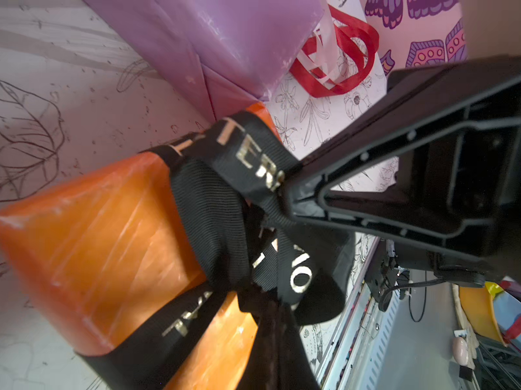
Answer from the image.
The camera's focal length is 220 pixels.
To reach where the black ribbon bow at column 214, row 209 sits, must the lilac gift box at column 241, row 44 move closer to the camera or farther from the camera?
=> Closer
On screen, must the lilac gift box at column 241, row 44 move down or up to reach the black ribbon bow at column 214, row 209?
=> Down
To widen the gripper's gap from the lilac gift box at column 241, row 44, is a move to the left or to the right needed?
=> Right
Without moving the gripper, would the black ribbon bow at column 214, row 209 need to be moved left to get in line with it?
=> No
